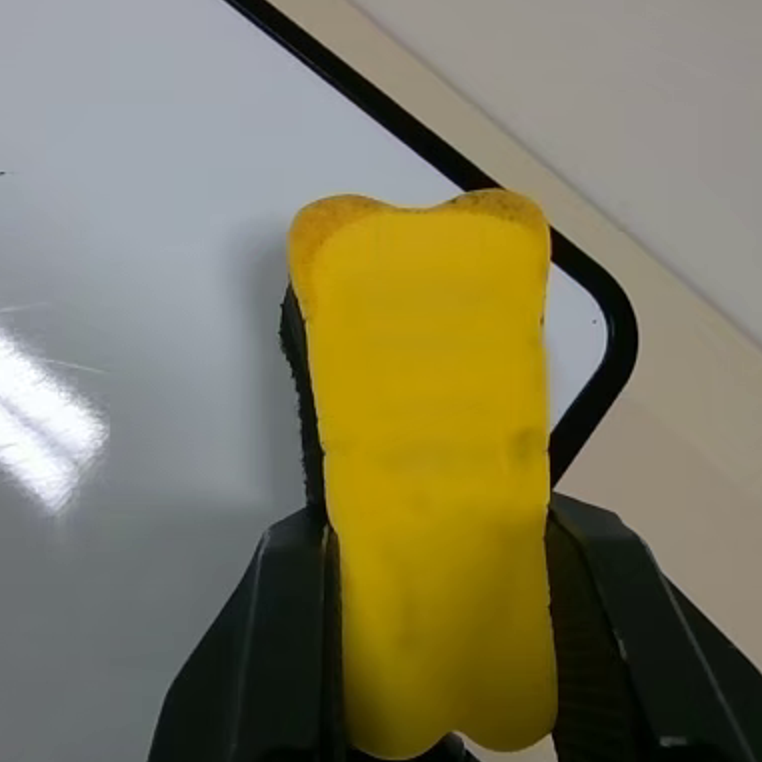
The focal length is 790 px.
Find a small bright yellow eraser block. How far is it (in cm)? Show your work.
Position in the image: (421, 301)
Endpoints: (417, 211), (438, 737)
Apparent size = √((438 - 417)² + (737 - 211)²) = 526 px
Actual size ≈ 6.2 cm
Depth = focal length · actual size / apparent size = 790 · 6.2 / 526 = 9.3 cm
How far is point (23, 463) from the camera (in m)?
0.10
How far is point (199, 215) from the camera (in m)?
0.11
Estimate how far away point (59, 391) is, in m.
0.11
